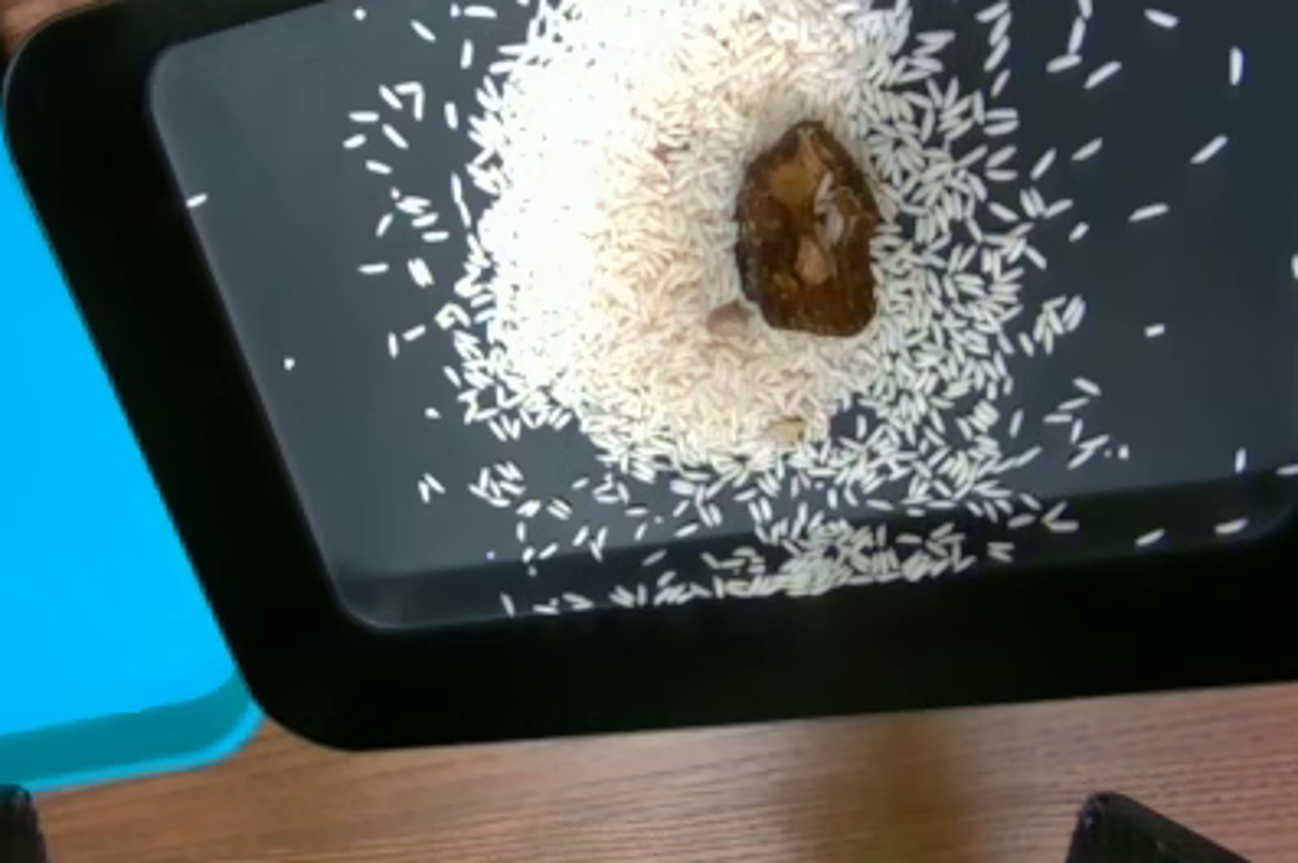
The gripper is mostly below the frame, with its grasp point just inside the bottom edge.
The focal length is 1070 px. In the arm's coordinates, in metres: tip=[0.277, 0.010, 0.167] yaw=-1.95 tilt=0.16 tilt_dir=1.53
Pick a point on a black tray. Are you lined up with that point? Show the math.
Black tray: at (1296, 606)
Where the gripper would land: (668, 272)
Offset right in the picture ≈ 0.147 m
Offset up in the picture ≈ -0.066 m
Picture right, in the arm's axes = (cos(yaw), sin(yaw)) = (cos(-1.95), sin(-1.95)) = (-0.370, -0.929)
Picture up, in the arm's axes = (-sin(yaw), cos(yaw)) = (0.929, -0.370)
Move = offset right × picture right + offset up × picture up = 0.147 × (-0.370, -0.929) + (-0.066) × (0.929, -0.370) = (-0.116, -0.112) m
Target = tip + move = (0.277, 0.010) + (-0.116, -0.112) = (0.161, -0.102) m
Length of the move = √((-0.116)² + (-0.112)²) = 0.161 m
Lined up (within 0.02 m)? 0.161 ≥ 0.02, so no
